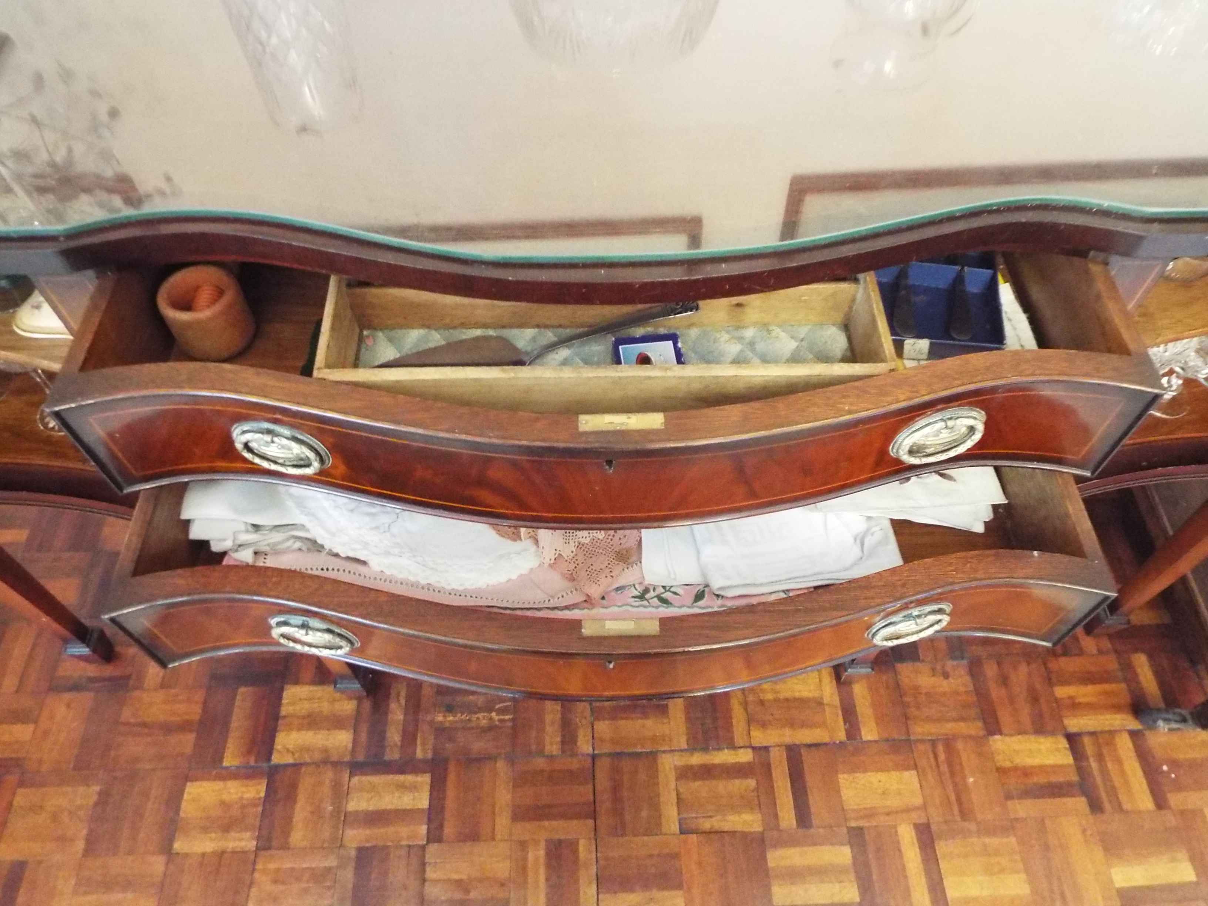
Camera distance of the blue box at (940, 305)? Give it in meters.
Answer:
About 0.790 meters.
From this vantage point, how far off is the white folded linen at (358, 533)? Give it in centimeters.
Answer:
About 81.2 centimeters.
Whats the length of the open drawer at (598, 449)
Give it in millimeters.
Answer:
About 651 millimeters.
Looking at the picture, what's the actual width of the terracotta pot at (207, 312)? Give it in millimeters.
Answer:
About 67 millimeters.
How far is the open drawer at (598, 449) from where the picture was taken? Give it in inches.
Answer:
About 24.7 inches.
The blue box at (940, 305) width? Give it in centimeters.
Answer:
About 8.9 centimeters.
